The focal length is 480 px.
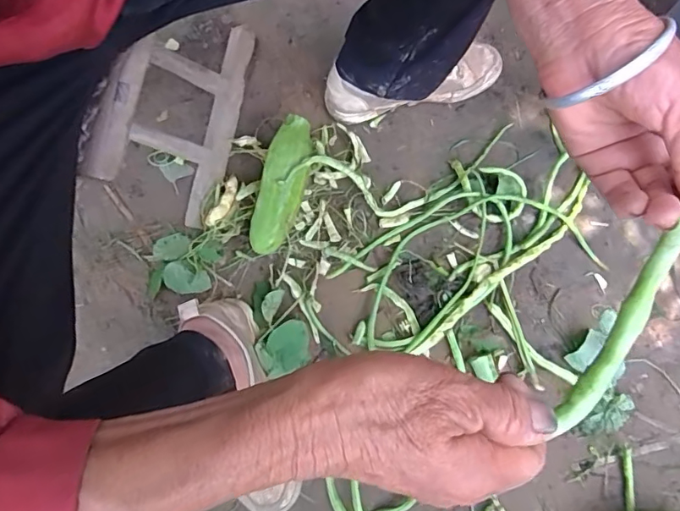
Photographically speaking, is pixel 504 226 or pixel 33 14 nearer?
pixel 33 14

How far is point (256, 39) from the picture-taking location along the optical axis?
0.68 m

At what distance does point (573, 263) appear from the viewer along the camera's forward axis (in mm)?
604

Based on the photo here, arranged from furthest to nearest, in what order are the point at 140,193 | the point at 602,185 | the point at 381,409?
1. the point at 140,193
2. the point at 602,185
3. the point at 381,409

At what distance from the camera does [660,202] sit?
20.9 cm

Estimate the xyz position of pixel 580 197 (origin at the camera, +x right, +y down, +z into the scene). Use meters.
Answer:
(0.317, -0.077, 0.604)

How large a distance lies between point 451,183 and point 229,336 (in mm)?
333

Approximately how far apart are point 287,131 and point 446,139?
0.22 m

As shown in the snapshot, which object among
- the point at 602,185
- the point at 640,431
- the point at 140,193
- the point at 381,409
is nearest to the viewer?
the point at 381,409

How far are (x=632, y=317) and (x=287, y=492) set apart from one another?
456 millimetres

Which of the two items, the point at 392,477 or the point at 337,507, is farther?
the point at 337,507

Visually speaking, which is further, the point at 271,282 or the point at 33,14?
the point at 271,282

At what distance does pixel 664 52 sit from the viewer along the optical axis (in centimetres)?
19.9

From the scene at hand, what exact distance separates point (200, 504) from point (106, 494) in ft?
0.10

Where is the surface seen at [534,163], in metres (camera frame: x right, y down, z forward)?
(0.268, -0.127, 0.632)

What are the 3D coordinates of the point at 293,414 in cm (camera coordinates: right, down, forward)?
(-1.7, 6.0, 19.3)

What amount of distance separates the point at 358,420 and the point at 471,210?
46.5 centimetres

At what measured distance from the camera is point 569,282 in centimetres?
60.1

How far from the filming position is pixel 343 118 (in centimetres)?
64.5

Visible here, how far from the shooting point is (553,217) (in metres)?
0.60

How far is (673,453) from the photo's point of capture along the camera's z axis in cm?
55.5

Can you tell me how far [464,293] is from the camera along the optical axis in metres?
0.59

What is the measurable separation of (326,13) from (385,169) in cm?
25.4
